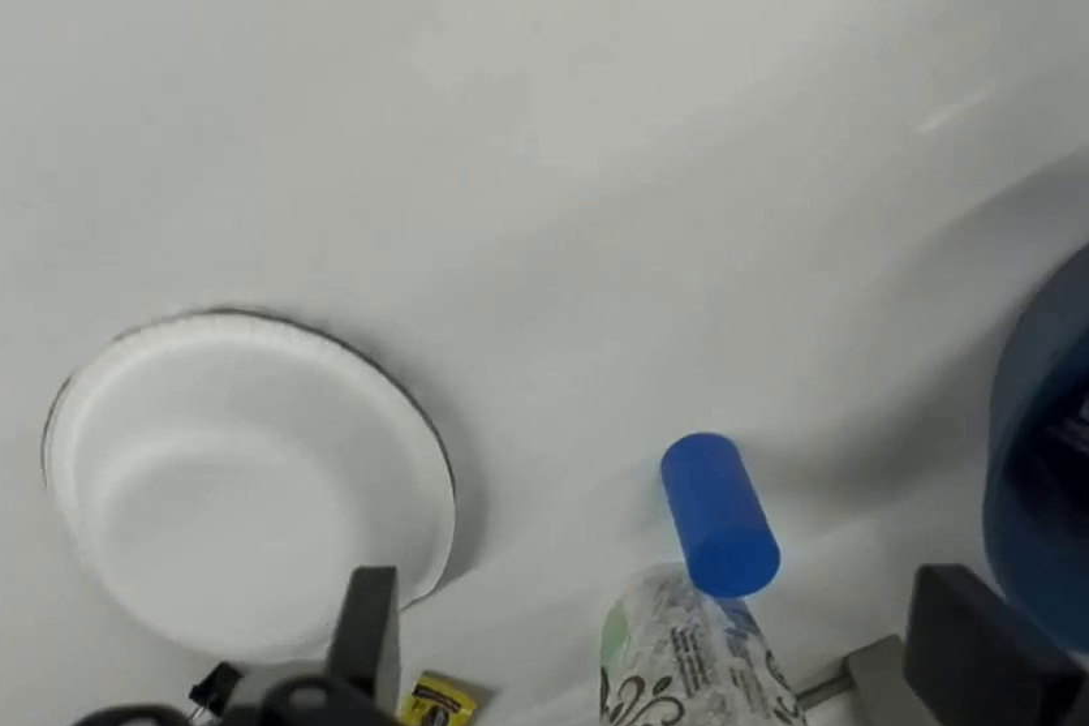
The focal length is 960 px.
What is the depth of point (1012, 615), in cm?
13.5
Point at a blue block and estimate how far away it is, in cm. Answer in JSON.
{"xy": [719, 515], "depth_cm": 30.6}
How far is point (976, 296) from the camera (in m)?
0.32
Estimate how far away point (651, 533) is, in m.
0.38
